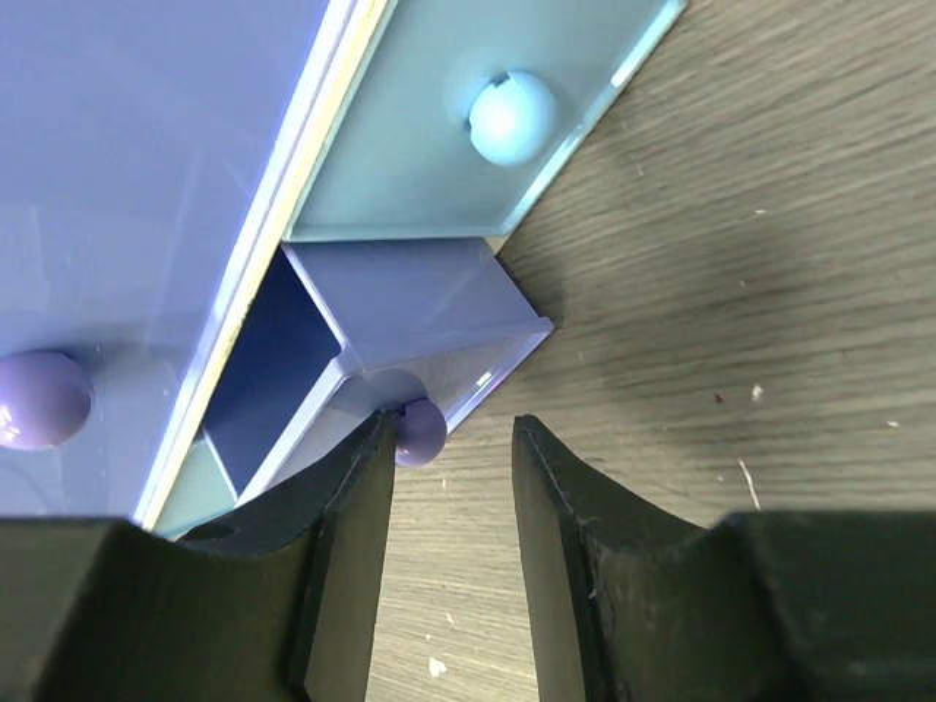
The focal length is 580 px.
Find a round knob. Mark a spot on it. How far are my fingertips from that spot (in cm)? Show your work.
Where the fingertips would meet: pixel (451, 426), depth ≈ 14.9 cm
Round knob: pixel (512, 117), depth ≈ 11.5 cm
Ahead = object depth - fingertip depth = 11.5 - 14.9 = -3.4 cm
Right of the fingertips ≈ 1.3 cm
Down from the fingertips ≈ -6.6 cm
Straight-line distance = √(ahead² + right² + down²) = √((-3.4)² + 1.3² + (-6.6)²) = 7.5 cm
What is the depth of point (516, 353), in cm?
16.6
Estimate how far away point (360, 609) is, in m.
0.099
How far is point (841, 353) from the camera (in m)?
0.122
